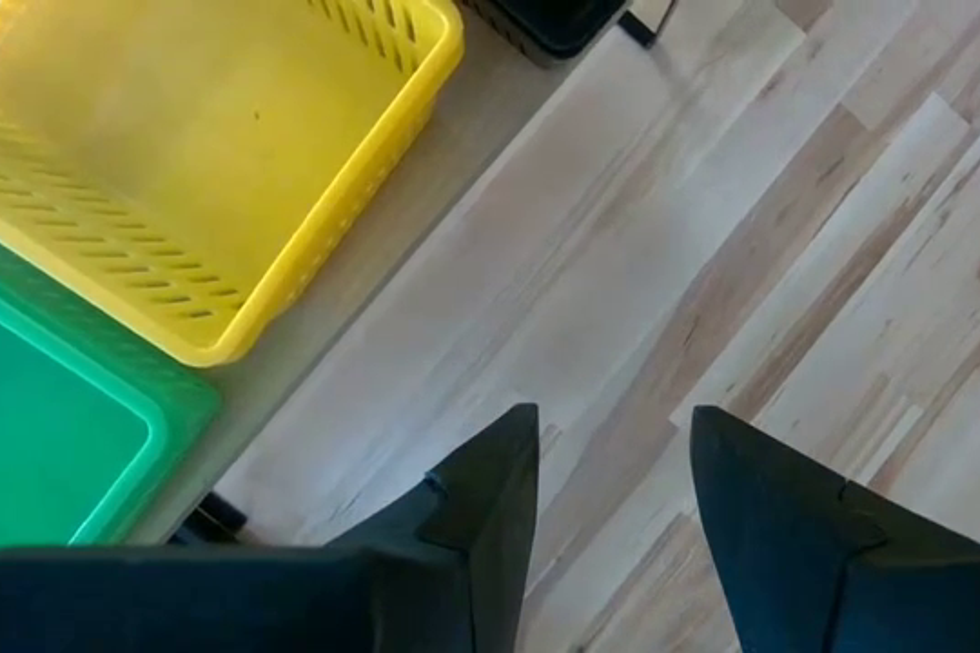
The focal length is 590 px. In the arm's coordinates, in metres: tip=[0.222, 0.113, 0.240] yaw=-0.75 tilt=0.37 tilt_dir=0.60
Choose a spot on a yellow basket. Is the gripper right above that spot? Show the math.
Yellow basket: at (207, 120)
Where the gripper would land: (556, 369)
Gap right in the picture ≈ -0.133 m
Gap up in the picture ≈ 0.099 m
Picture right, in the arm's axes = (cos(yaw), sin(yaw)) = (cos(-0.75), sin(-0.75)) = (0.732, -0.682)
Picture up, in the arm's axes = (-sin(yaw), cos(yaw)) = (0.682, 0.732)
Move = gap right * picture right + gap up * picture up = -0.133 * (0.732, -0.682) + 0.099 * (0.682, 0.732) = (-0.030, 0.163) m
Goal = tip + move = (0.222, 0.113) + (-0.030, 0.163) = (0.192, 0.276) m
Length of the move = sqrt((-0.030)^2 + 0.163^2) = 0.166 m
Lined up (within 0.02 m)? 0.166 >= 0.02, so no
